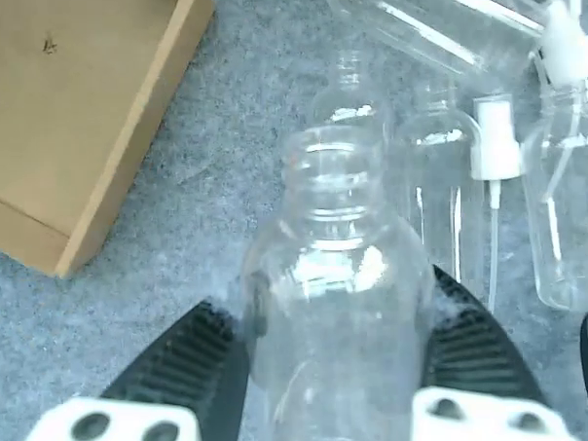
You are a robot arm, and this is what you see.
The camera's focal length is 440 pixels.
<question>Work out how far the surface at x=574, y=171 is from the camera's viewpoint.</question>
<answer>23.2 cm</answer>
<question>How far from the camera would you say the surface at x=321, y=61 is?</question>
<answer>22.3 cm</answer>
<question>how far away is the surface at x=427, y=218 from the camera in this shot</question>
<answer>24.0 cm</answer>
<question>So how far away from us is the surface at x=540, y=221 in this picture?</question>
<answer>23.9 cm</answer>
<question>Estimate how far the surface at x=161, y=105 lies from the surface at x=540, y=221 in the physical scene.</question>
<answer>20.7 cm</answer>
